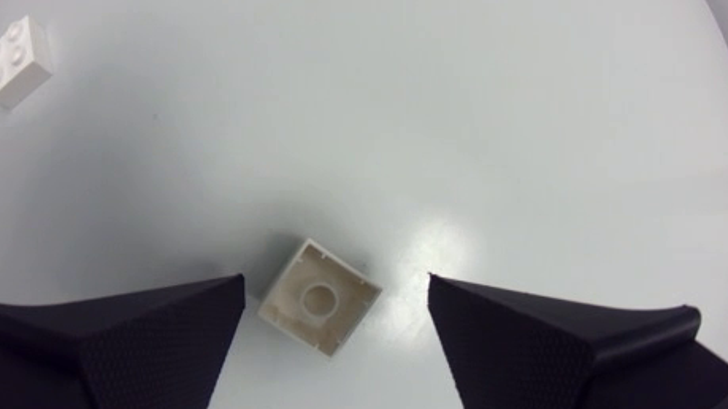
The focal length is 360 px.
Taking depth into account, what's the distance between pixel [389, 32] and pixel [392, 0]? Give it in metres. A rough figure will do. It comes to 0.02 m.
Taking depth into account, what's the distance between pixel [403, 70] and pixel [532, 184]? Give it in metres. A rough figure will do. It comes to 0.08 m.
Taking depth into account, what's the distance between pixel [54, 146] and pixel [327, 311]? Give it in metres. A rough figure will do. It comes to 0.14 m.
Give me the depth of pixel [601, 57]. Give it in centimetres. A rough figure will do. Depth: 18 cm.
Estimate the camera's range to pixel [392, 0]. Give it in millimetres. Depth: 150 mm.
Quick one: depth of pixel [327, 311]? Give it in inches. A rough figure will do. I'd estimate 5 in.
